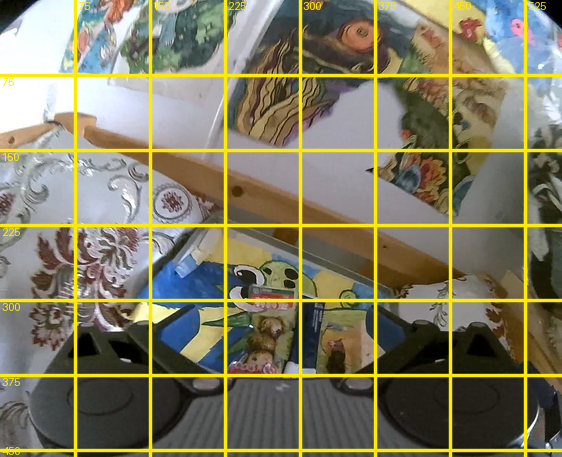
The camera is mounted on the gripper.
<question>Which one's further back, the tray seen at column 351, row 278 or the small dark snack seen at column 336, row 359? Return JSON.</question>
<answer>{"result": "tray"}</answer>
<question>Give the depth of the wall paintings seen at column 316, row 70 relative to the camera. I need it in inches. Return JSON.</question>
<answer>{"result_in": 15.9}</answer>
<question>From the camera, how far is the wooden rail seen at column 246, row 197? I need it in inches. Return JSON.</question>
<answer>{"result_in": 17.7}</answer>
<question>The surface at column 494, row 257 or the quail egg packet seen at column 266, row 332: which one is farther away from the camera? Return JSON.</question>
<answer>{"result": "surface at column 494, row 257"}</answer>
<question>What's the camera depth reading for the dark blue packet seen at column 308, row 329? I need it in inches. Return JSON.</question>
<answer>{"result_in": 14.1}</answer>
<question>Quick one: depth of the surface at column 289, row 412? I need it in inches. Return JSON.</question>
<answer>{"result_in": 1.9}</answer>
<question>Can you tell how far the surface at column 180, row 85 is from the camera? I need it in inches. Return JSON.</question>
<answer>{"result_in": 16.7}</answer>
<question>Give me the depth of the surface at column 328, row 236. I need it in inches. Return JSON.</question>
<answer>{"result_in": 18.5}</answer>
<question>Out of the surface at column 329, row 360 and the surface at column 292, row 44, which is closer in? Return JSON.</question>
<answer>{"result": "surface at column 329, row 360"}</answer>
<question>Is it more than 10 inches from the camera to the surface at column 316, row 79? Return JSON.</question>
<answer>{"result": true}</answer>
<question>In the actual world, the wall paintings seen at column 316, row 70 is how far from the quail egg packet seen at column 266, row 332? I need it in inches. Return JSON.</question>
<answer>{"result_in": 17.7}</answer>
